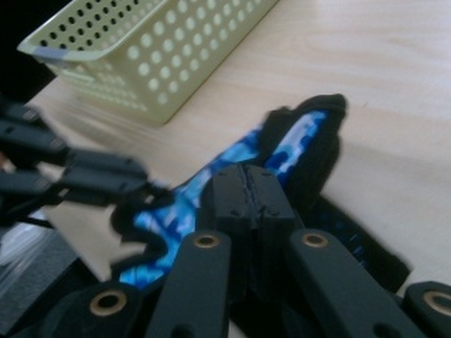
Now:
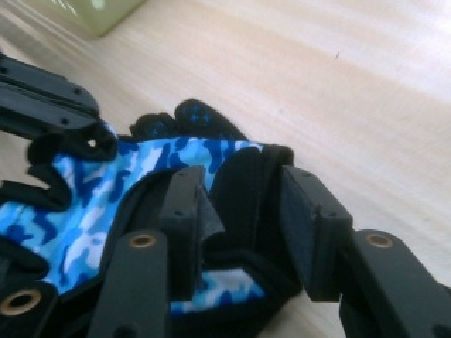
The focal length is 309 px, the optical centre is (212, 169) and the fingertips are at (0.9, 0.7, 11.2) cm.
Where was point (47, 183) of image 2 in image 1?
[142, 241]
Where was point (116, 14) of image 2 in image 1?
[176, 105]
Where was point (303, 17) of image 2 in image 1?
[328, 80]
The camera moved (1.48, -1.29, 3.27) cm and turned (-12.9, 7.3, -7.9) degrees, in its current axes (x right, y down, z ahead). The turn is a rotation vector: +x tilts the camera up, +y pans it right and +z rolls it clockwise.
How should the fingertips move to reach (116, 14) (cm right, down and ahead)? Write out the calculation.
Match in image 1: (176, 105)
Lens distortion: small
With the camera's turn undone = (176, 105) rotated by (12.9, -7.3, 7.9) degrees = (146, 17)
Parallax in x = 146 - 116 = 30 px
Pixels from centre = 146 - 212 = -66 px
Depth = (focal length · move right - pixels from centre · move ahead) / parallax = (309 · 1.48 - (-66) · 3.27) / 30 = (457.32 - (-215.82)) / 30 = 673.14 / 30 = 22.4 cm
Right of the camera = (x - centre x) · depth / focal length = (116 - 212) · 22.4 / 309 = -7.0 cm
Down from the camera = (y - centre y) · depth / focal length = (14 - 169) · 22.4 / 309 = -11.2 cm
Offset = (right, down, depth) - fingertips = (-7.0, -11.2, 22.4) - (0.9, 0.7, 11.2) = (-7.9, -11.9, 11.2) cm
Would closing now pinch that exact spot? no
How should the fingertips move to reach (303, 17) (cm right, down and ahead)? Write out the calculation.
Match in image 1: (328, 80)
Lens distortion: small
With the camera's turn undone = (328, 80) rotated by (12.9, -7.3, 7.9) degrees = (309, 20)
Parallax in x = 309 - 303 = 6 px, too small to triangulate
Depth by eye ≈ 19.1 cm
Right of the camera = (x - centre x) · depth / focal length = (303 - 212) · 19.1 / 309 = 5.6 cm
Down from the camera = (y - centre y) · depth / focal length = (17 - 169) · 19.1 / 309 = -9.4 cm
Offset = (right, down, depth) - fingertips = (5.6, -9.4, 19.1) - (0.9, 0.7, 11.2) = (4.7, -10.1, 7.9) cm
Would closing now pinch that exact spot? no
